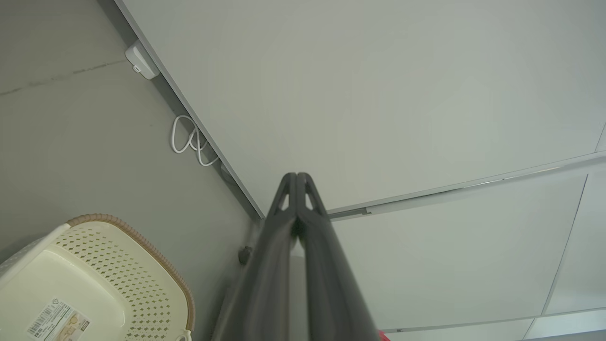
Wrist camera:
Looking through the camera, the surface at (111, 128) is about 53 cm away.
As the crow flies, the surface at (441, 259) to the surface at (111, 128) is 129 cm.
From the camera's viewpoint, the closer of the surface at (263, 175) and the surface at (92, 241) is the surface at (92, 241).
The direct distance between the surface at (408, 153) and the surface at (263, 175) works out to 50 cm.
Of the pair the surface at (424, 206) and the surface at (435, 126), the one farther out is the surface at (424, 206).
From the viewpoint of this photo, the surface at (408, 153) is 75 cm away.
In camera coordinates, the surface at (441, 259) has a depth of 102 cm.
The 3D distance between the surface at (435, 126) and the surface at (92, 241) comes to 85 cm.
